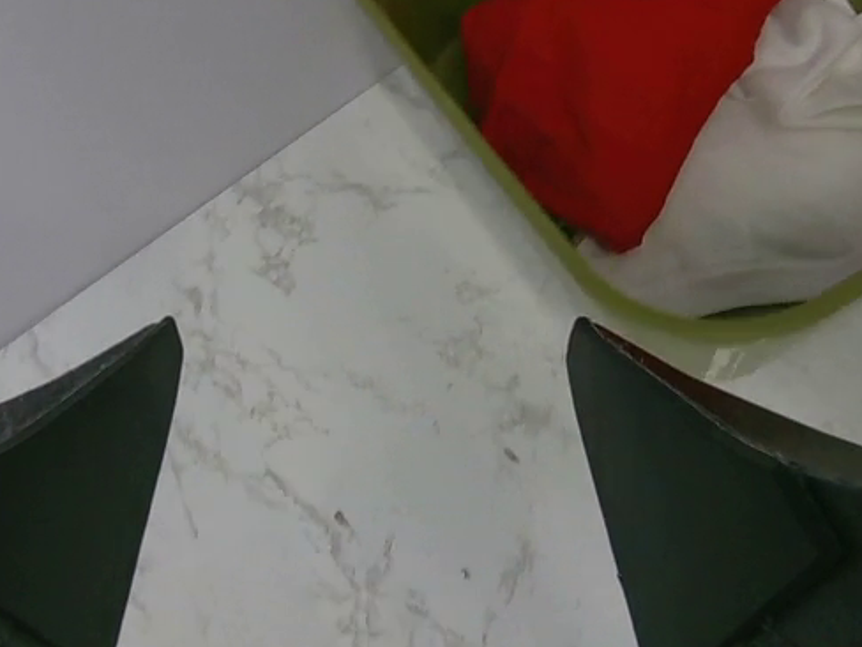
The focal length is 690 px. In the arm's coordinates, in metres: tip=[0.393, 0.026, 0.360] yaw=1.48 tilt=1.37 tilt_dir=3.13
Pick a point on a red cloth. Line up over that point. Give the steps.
Red cloth: at (601, 66)
Where the gripper would land: (581, 516)
Error right in the image ~ 0.063 m
Error up in the image ~ 0.246 m
Image right, in the arm's axes = (cos(yaw), sin(yaw)) = (cos(1.48), sin(1.48)) = (0.091, 0.996)
Image up, in the arm's axes = (-sin(yaw), cos(yaw)) = (-0.996, 0.091)
Move = error right * image right + error up * image up = 0.063 * (0.091, 0.996) + 0.246 * (-0.996, 0.091) = (-0.239, 0.085) m
Goal = tip + move = (0.393, 0.026) + (-0.239, 0.085) = (0.154, 0.111) m
Length of the move = sqrt((-0.239)**2 + 0.085**2) = 0.254 m
Lined up before the move (within 0.02 m)? 0.254 >= 0.02, so no
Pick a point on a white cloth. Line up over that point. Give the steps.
White cloth: at (816, 167)
Where the gripper would land: (581, 516)
Error right in the image ~ 0.177 m
Error up in the image ~ 0.188 m
Image right, in the arm's axes = (cos(yaw), sin(yaw)) = (cos(1.48), sin(1.48)) = (0.091, 0.996)
Image up, in the arm's axes = (-sin(yaw), cos(yaw)) = (-0.996, 0.091)
Move = error right * image right + error up * image up = 0.177 * (0.091, 0.996) + 0.188 * (-0.996, 0.091) = (-0.171, 0.193) m
Goal = tip + move = (0.393, 0.026) + (-0.171, 0.193) = (0.222, 0.219) m
Length of the move = sqrt((-0.171)**2 + 0.193**2) = 0.258 m
Lined up before the move (within 0.02 m)? 0.258 >= 0.02, so no
